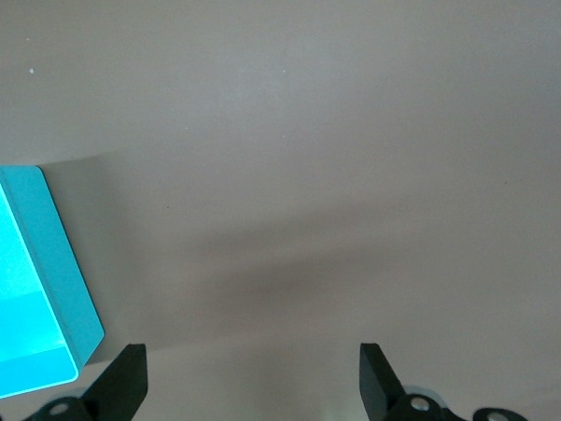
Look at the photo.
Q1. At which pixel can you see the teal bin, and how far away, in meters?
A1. (65, 275), 0.545 m

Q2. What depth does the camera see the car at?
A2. I can't find the car in this picture.

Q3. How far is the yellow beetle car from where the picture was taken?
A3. The camera can't see the yellow beetle car from here.

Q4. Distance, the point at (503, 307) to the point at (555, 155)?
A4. 0.252 m

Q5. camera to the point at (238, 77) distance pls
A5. 0.519 m

